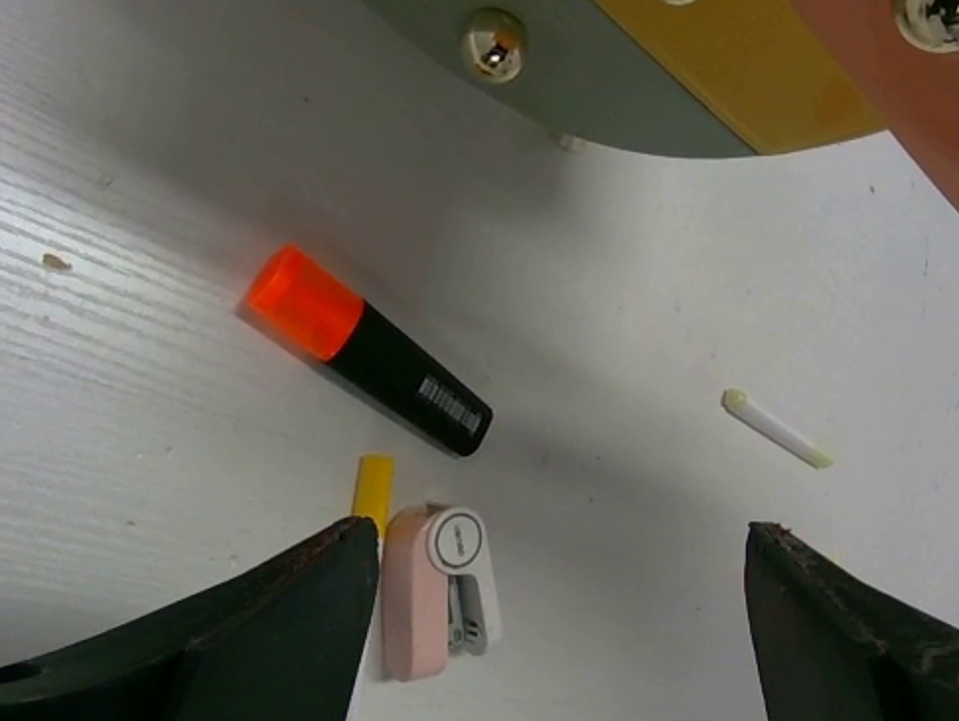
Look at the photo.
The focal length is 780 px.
Query: I need to center on the orange-capped marker at (295, 295). Shift left or right?
Options: left | right
Result: left
Query: In which lateral direction, left or right, does the metal knob at (948, 8) sit relative to the gripper?
Options: right | left
Result: right
